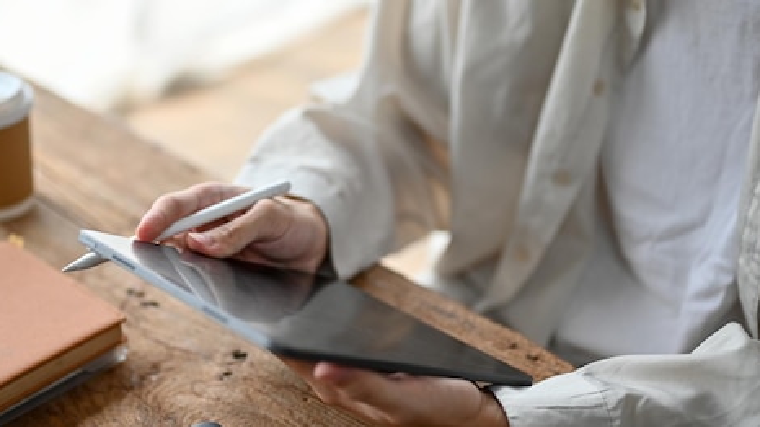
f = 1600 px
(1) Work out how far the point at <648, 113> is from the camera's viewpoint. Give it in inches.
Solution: Approx. 46.1 inches.
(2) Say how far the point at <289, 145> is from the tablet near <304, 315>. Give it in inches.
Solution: Approx. 12.2 inches.
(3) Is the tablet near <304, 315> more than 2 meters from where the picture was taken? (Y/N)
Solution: N.
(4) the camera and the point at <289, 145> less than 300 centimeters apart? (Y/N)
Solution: Y.
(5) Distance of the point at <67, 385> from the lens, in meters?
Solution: Approx. 1.028 meters.
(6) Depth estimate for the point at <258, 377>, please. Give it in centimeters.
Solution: Approx. 104.1 centimeters.
